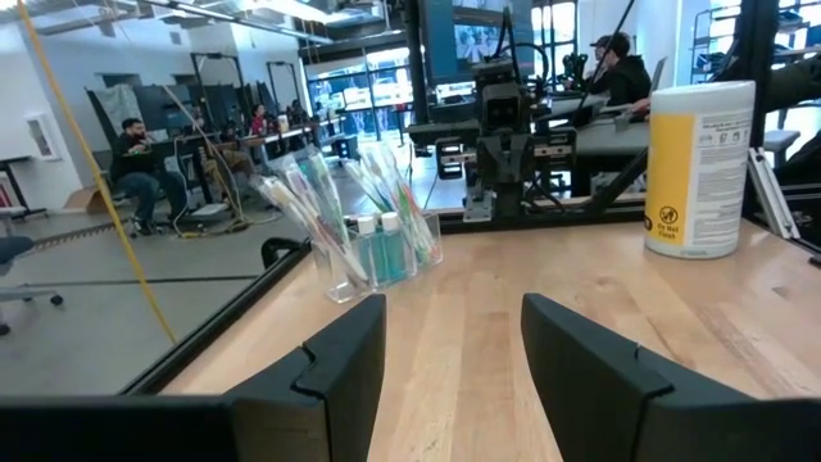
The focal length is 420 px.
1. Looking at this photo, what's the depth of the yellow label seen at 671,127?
50.4 centimeters
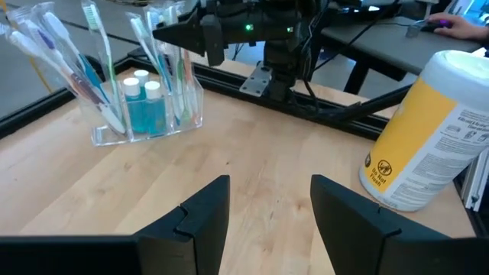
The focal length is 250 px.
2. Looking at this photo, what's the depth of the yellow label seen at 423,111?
29.6 centimeters
